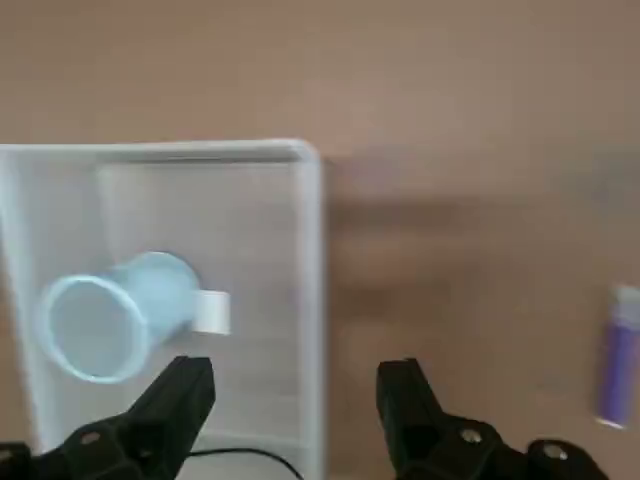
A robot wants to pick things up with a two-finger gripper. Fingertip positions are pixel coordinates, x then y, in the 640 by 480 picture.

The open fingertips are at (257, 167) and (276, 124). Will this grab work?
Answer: Yes

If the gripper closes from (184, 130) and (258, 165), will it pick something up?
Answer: No

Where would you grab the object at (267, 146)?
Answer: [[244, 128], [245, 166]]

